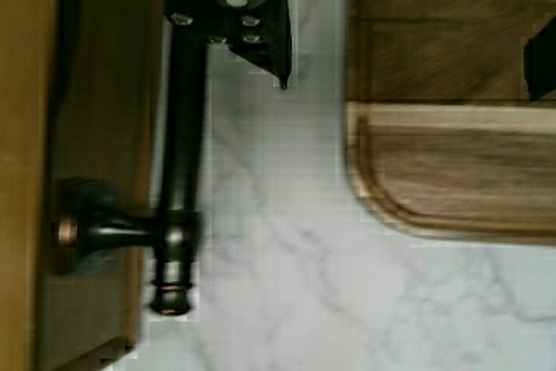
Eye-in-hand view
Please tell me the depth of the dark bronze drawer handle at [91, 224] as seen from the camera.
24.4cm
